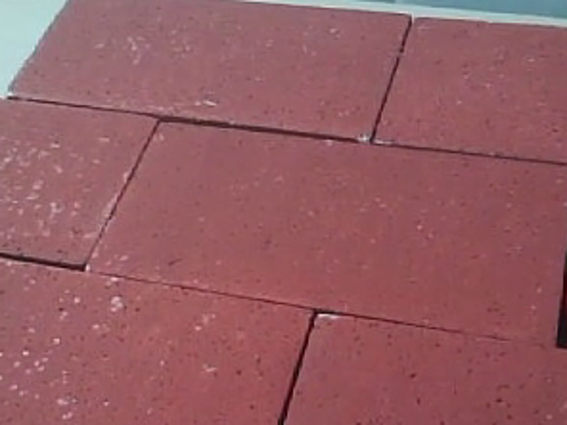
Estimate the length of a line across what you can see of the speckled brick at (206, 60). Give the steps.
Real span ≈ 23.1 cm
Opposite edges: (38, 46), (390, 77)
Apparent span = √((390 − 38)² + (77 − 46)²) = 353 px
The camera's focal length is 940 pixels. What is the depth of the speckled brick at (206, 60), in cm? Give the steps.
Distance from the camera = focal length × real span / apparent span = 940 × 23.1 / 353 = 61.5 cm
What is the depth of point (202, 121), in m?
0.555
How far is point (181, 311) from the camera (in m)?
0.469
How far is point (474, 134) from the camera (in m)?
0.520
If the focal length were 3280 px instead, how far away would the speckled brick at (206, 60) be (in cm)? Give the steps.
Distance from the camera = focal length × real span / apparent span = 3280 × 23.1 / 353 = 214.6 cm
